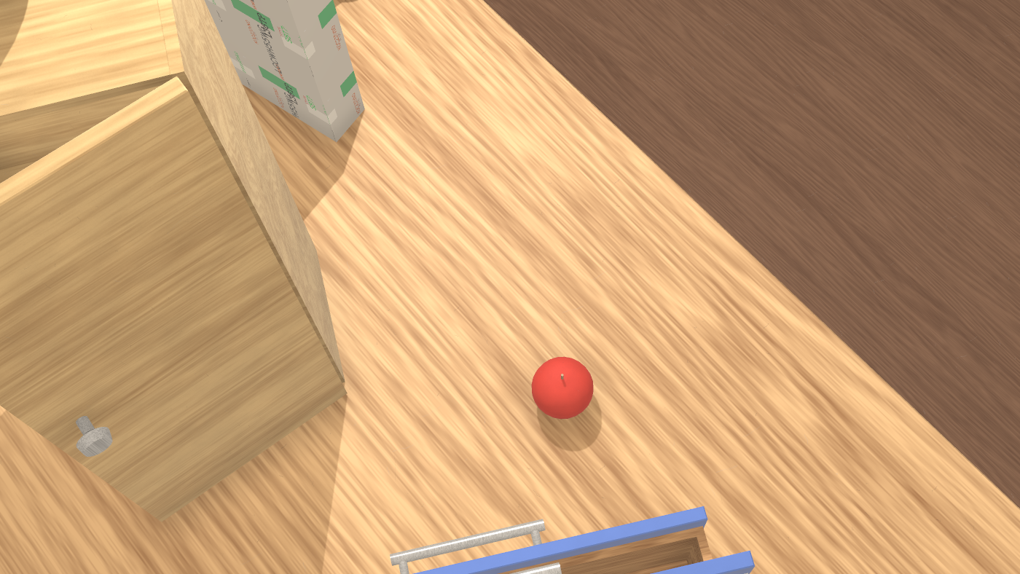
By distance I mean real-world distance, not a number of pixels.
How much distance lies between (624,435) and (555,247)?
225 mm

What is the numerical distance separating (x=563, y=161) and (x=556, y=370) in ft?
0.907

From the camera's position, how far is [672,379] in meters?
1.265

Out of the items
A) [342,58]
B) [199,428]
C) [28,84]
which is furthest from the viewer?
[342,58]

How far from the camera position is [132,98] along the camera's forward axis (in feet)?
3.341

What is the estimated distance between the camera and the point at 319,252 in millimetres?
1343

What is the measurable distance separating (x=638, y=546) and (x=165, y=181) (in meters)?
0.533

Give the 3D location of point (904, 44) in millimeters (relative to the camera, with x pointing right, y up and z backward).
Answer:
(726, 446, -2239)

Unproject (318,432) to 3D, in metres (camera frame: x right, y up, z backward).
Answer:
(-0.199, -0.151, -1.260)

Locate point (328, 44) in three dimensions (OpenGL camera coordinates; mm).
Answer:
(-189, 252, -1263)

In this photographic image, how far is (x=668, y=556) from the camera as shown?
3.729 ft

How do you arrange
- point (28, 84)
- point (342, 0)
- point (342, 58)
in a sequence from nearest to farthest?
point (28, 84) → point (342, 58) → point (342, 0)

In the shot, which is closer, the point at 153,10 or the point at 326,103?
the point at 153,10

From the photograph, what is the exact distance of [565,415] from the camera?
121.9cm

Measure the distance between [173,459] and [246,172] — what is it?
0.344 meters

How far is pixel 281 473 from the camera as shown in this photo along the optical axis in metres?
1.244

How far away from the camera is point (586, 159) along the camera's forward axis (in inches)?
54.09

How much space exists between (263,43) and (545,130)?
329 millimetres

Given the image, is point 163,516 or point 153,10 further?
point 163,516

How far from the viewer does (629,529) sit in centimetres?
106.0

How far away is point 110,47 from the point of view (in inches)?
29.83

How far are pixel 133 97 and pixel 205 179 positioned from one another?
237mm

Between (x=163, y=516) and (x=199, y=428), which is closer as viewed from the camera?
(x=199, y=428)
